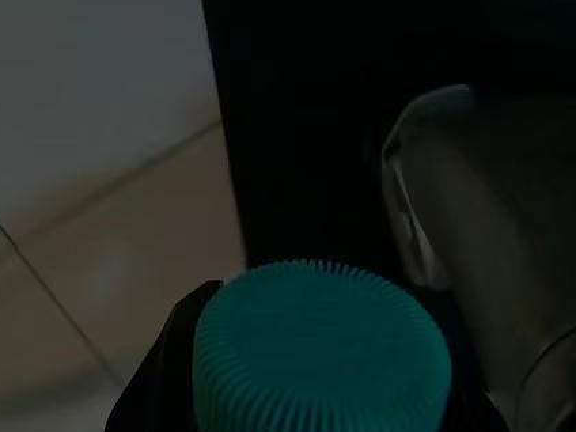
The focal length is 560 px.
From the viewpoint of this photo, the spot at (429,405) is 6.5 cm away.
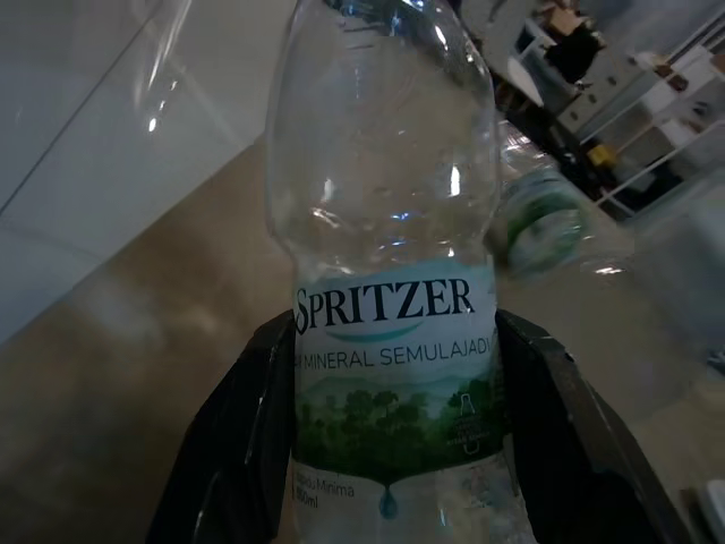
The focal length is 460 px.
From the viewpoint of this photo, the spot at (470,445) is 8.1 cm away.
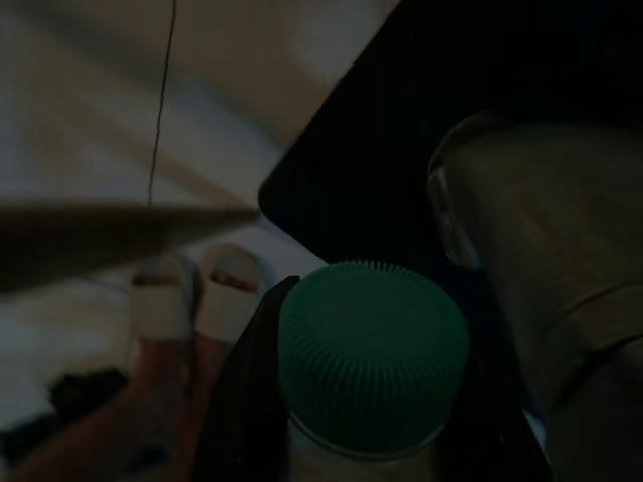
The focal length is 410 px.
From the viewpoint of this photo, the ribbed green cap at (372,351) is 6.1 cm away.
